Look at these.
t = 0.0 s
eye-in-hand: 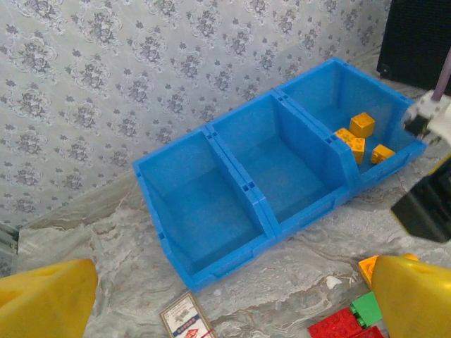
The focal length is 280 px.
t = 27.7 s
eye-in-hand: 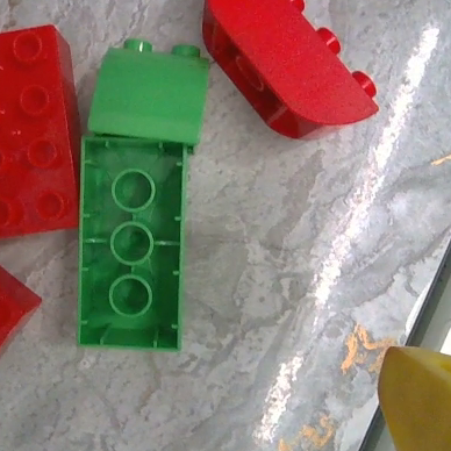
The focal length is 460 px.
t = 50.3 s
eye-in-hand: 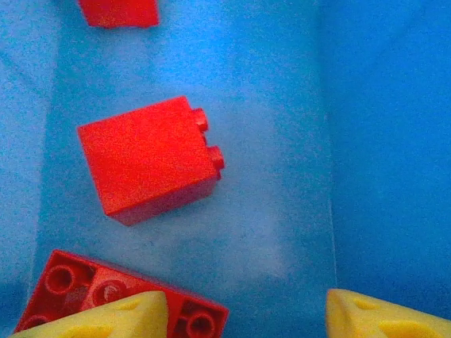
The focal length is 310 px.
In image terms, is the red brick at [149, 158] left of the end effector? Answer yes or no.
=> Yes
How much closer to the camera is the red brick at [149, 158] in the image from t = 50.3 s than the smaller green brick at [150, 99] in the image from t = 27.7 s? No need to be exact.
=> 1 inch
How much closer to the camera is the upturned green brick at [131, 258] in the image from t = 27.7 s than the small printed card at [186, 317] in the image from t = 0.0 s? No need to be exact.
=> 11 inches
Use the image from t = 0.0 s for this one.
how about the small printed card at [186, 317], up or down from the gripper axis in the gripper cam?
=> Down
